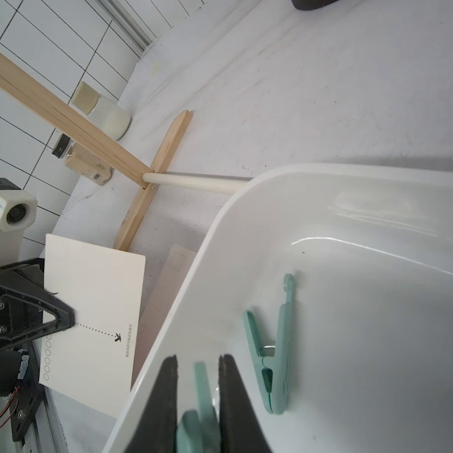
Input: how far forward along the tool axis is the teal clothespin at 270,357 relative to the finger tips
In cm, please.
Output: 4.5
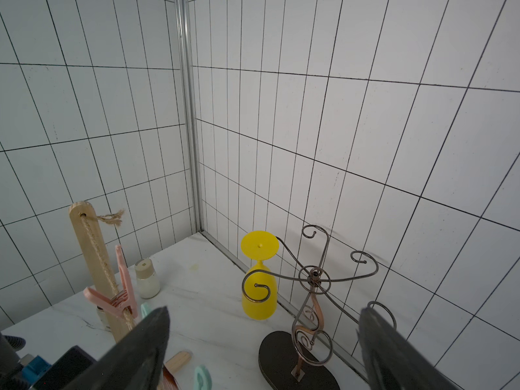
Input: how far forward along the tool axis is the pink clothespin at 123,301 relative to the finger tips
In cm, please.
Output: 7.9
